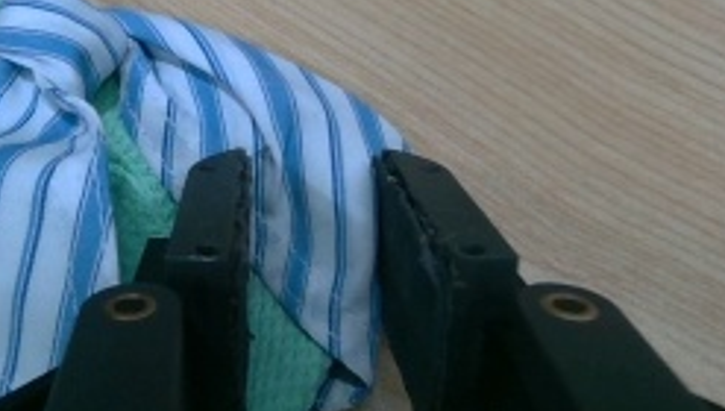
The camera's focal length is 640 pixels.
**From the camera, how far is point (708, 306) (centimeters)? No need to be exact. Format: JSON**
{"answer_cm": 12}

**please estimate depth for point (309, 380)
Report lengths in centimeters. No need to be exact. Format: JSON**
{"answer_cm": 9}

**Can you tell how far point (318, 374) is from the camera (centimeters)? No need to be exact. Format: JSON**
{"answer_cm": 9}

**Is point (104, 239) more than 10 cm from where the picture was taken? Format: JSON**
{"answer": false}

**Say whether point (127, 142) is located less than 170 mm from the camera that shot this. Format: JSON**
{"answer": true}

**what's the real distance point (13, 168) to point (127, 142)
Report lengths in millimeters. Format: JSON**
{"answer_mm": 18}

